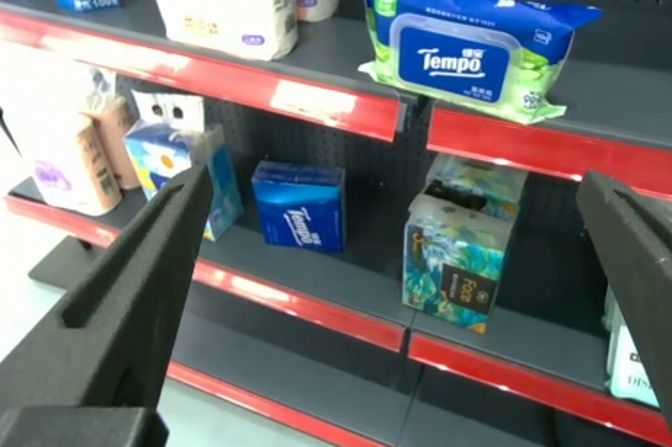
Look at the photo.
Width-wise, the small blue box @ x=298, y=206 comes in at 152 millimetres.
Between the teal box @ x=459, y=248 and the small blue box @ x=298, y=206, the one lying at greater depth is the small blue box.
